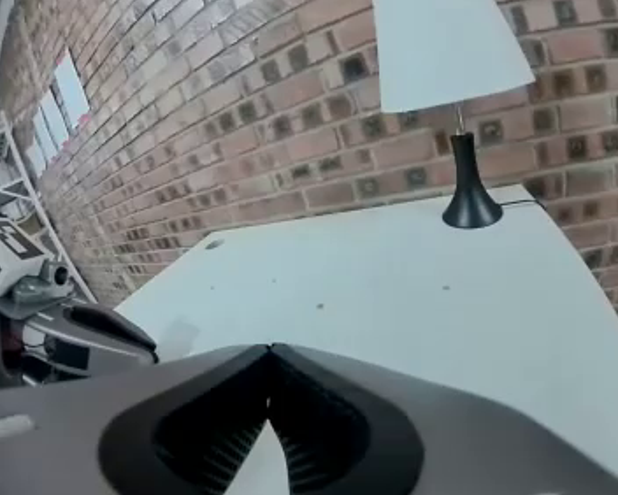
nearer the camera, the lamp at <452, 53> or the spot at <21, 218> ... the lamp at <452, 53>
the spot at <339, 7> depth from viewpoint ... 39 cm
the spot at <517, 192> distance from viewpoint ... 43 cm
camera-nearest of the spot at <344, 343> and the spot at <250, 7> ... the spot at <344, 343>
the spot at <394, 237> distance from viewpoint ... 44 cm
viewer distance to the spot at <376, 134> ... 50 cm
